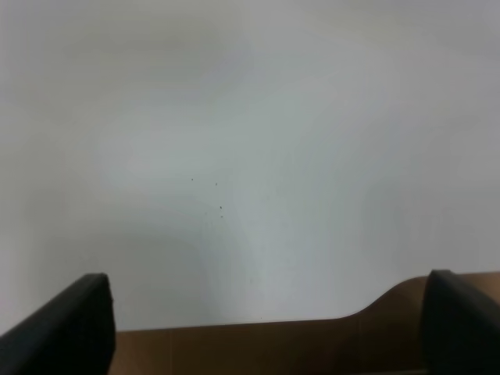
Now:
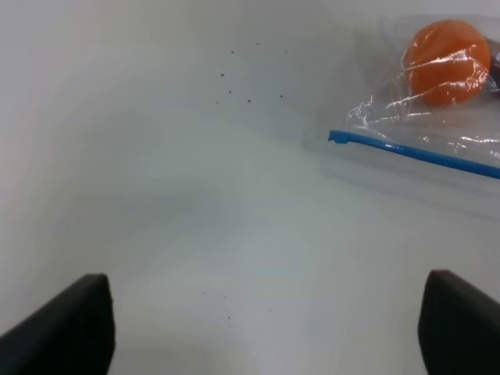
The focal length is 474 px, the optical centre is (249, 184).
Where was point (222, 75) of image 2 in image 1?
out of view
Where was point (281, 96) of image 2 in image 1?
out of view
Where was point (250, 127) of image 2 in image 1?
out of view
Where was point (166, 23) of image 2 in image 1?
out of view
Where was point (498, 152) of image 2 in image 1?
out of view
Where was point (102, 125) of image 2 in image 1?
out of view
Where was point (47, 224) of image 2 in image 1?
out of view
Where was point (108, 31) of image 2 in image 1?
out of view
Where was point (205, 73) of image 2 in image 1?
out of view
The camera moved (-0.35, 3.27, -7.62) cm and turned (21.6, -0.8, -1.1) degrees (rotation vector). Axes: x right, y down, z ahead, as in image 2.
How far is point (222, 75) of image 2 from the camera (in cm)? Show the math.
Same point in image 1: out of view, so can't triangulate
Estimated depth ≈ 44.8 cm
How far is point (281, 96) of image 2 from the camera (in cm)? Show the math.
Same point in image 1: out of view, so can't triangulate
Estimated depth ≈ 43.7 cm
